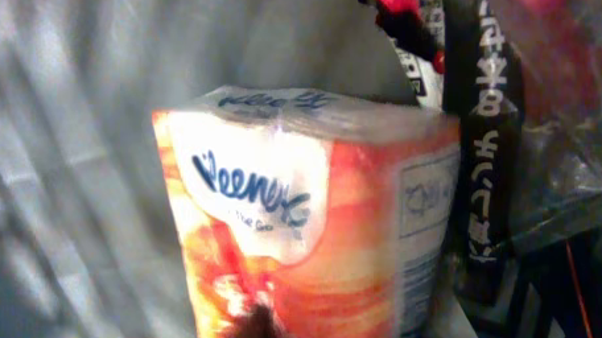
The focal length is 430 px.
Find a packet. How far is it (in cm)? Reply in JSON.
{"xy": [312, 172], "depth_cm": 6.3}
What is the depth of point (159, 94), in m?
0.11
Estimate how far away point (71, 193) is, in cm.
12.5
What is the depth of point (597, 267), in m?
0.07
